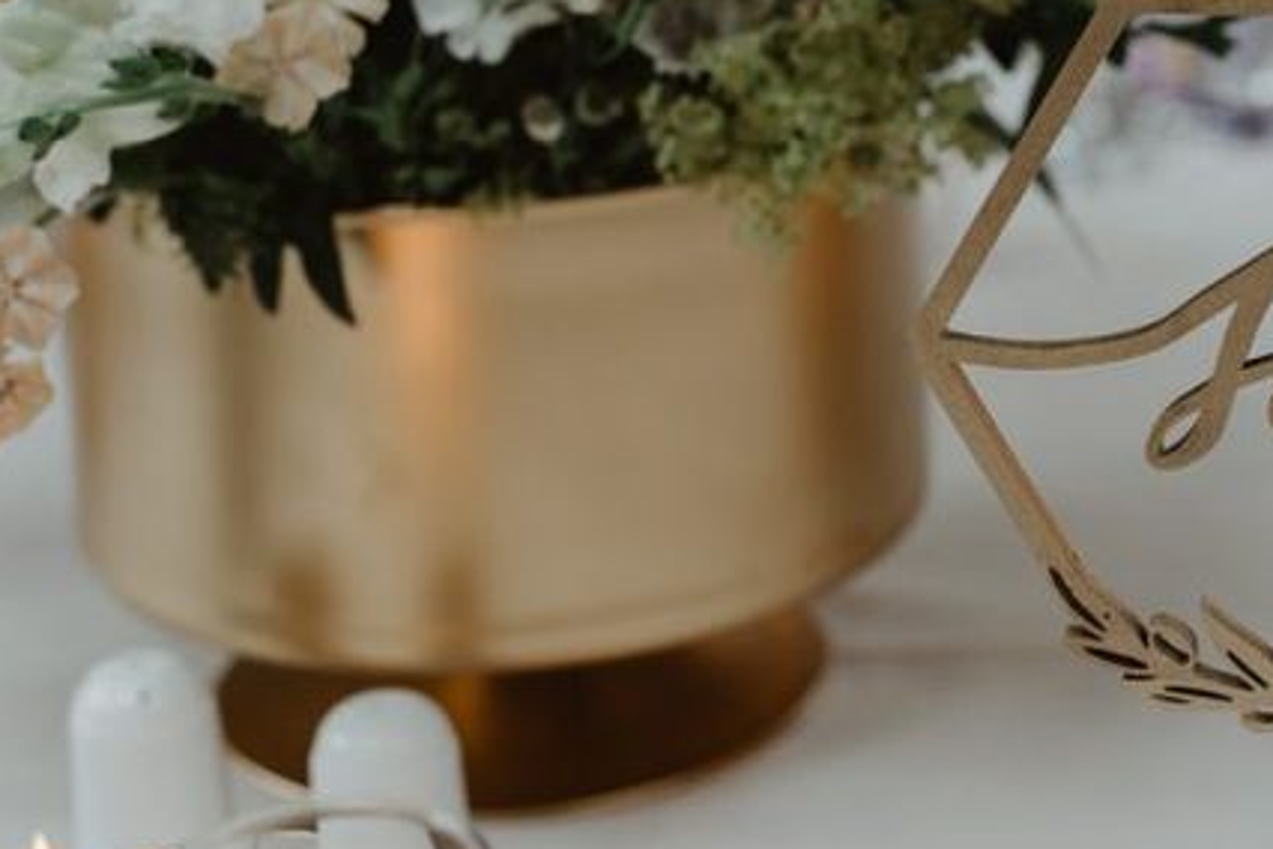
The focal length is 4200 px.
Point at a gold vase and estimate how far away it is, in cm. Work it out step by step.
Pixel: (509, 470)
Edges: (79, 482), (921, 464)
Size in the image = sqrt((921 - 79)^2 + (482 - 464)^2) = 842 px
Actual size: about 20.6 cm
Distance from the camera = focal length * actual size / size in the image = 4200 * 20.6 / 842 = 102.8 cm
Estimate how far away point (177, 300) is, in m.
1.023
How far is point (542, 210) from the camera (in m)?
0.998
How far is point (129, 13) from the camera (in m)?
0.920
